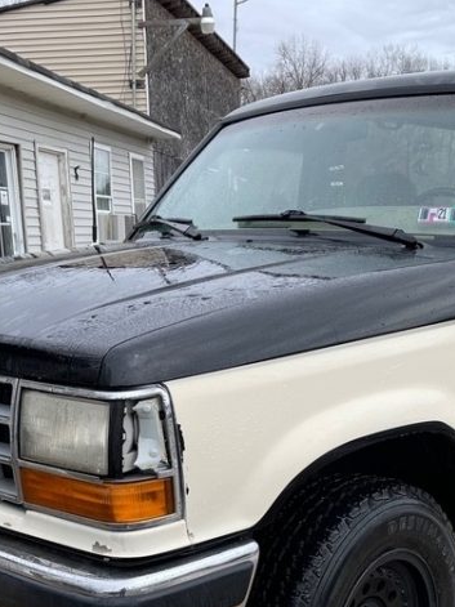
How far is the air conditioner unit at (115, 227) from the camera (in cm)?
388.1
